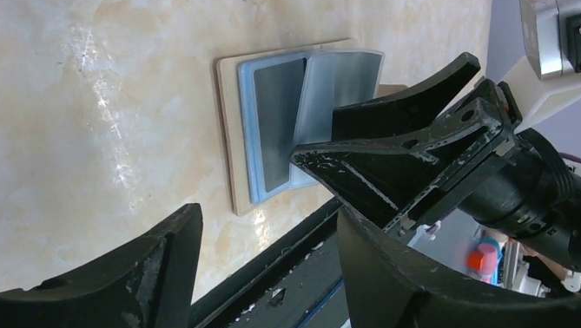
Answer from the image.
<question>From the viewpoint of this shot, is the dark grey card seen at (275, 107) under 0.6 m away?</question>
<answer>yes</answer>
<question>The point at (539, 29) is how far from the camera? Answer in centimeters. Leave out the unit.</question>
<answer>18.6</answer>
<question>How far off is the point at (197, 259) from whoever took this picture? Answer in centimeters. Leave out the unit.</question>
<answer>13.8</answer>
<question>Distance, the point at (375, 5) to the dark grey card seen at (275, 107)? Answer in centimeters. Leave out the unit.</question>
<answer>17.2</answer>
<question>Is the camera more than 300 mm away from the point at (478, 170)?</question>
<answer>no</answer>
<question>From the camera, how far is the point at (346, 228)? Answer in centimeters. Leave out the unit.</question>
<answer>12.8</answer>
